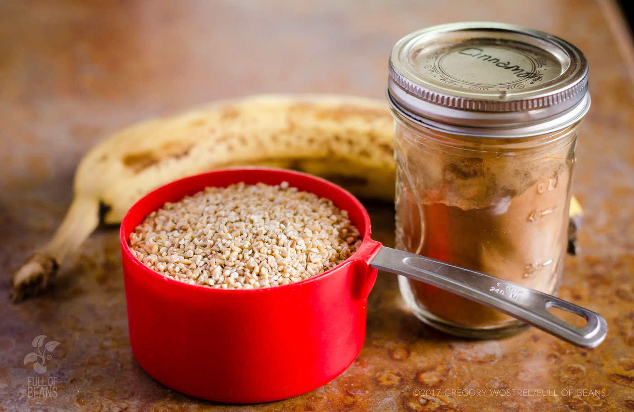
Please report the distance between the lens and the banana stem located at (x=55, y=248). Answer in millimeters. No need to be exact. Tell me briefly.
Depth: 390 millimeters.

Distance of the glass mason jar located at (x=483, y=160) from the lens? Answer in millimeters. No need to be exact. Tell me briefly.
About 323 millimeters from the camera.

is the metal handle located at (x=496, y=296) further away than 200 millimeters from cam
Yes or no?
yes

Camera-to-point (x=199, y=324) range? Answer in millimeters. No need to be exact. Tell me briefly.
Maybe 312 millimeters.

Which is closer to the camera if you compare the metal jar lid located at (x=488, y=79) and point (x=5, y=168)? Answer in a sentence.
The metal jar lid located at (x=488, y=79) is the nearer one.

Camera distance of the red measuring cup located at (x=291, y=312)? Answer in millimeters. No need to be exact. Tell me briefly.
About 313 millimeters from the camera.

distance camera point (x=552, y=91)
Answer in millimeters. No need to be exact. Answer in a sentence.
That's 310 millimeters.

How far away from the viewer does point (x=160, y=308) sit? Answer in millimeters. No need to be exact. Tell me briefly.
Roughly 317 millimeters.

